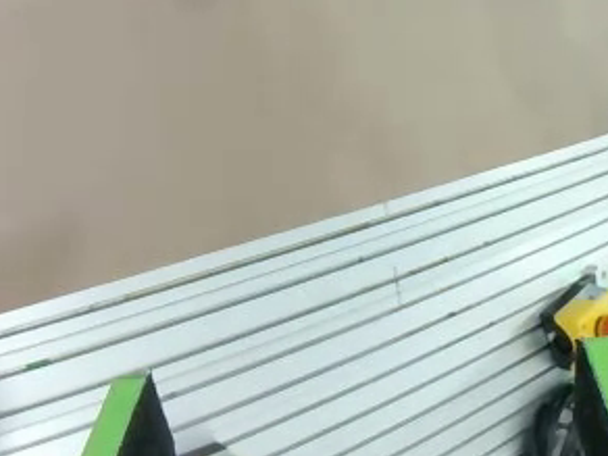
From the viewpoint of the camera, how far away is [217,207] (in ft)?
1.56

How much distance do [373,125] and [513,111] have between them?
0.483ft

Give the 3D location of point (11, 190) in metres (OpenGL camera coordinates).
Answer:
(-0.165, 0.019, -0.406)

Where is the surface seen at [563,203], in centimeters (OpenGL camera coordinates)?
(30.5, 2.7, -85.5)

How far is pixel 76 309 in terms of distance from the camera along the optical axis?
57.2 centimetres

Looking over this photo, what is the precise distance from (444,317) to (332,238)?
16.7 centimetres

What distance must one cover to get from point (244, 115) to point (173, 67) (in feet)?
0.19

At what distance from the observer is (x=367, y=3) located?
1.706 ft

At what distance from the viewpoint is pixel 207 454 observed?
0.64 meters

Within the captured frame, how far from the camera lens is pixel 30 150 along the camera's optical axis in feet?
1.34

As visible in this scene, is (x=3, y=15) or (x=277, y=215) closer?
(x=3, y=15)

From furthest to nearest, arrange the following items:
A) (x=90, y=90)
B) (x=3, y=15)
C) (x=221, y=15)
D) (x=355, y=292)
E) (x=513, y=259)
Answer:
(x=513, y=259) > (x=355, y=292) > (x=221, y=15) > (x=90, y=90) > (x=3, y=15)

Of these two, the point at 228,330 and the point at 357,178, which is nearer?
the point at 357,178

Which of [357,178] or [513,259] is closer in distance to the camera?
[357,178]

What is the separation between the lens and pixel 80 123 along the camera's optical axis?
423mm

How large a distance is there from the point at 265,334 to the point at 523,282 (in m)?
0.33

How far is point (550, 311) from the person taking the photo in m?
0.86

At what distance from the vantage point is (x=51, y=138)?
415 millimetres

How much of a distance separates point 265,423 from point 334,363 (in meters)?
0.09

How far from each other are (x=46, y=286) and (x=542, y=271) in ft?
1.97

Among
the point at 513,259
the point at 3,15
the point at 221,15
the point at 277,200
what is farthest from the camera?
the point at 513,259

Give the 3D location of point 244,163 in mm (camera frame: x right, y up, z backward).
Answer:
(-38, 41, -483)

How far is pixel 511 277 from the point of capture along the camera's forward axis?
2.693 feet
